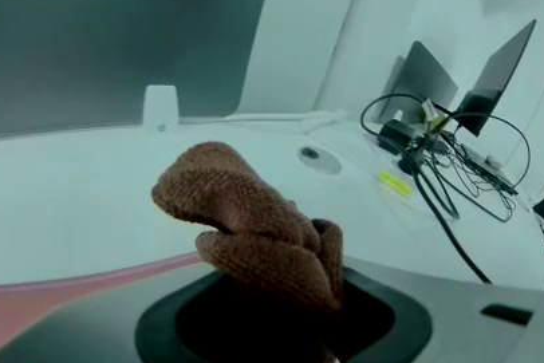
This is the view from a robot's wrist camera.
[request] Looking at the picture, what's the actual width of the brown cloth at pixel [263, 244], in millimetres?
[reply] Just about 34 mm.
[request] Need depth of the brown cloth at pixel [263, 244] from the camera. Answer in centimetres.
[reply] Around 6.6 cm.
